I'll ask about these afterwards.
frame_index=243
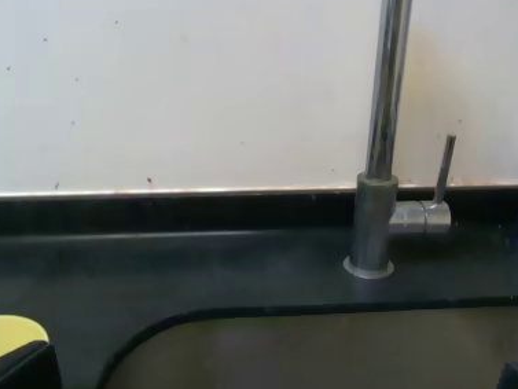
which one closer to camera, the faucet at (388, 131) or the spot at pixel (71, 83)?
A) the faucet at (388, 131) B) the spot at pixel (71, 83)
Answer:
A
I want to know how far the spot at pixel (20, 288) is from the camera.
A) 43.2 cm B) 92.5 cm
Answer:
A
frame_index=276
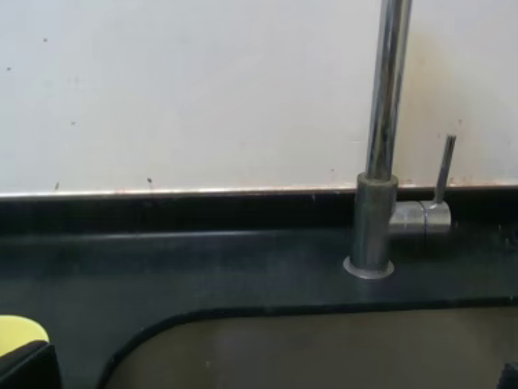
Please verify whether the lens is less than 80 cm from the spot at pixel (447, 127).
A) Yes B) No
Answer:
A
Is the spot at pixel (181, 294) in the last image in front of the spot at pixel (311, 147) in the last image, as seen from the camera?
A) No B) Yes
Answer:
B
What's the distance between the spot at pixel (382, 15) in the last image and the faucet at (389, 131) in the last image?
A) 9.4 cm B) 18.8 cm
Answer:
A
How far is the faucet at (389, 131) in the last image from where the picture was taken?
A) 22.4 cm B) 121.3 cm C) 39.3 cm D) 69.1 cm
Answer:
C
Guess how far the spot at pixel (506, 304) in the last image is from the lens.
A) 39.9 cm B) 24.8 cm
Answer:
A
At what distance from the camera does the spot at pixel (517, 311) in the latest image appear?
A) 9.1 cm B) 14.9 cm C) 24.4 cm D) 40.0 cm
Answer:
D
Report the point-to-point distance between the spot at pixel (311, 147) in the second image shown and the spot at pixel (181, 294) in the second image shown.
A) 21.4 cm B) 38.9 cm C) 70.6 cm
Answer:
A
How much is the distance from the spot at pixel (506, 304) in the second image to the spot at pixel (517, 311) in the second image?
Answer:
1.3 cm.
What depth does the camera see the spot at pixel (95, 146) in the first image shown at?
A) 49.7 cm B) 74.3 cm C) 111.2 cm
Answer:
A
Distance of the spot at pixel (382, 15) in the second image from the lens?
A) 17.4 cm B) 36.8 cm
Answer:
B
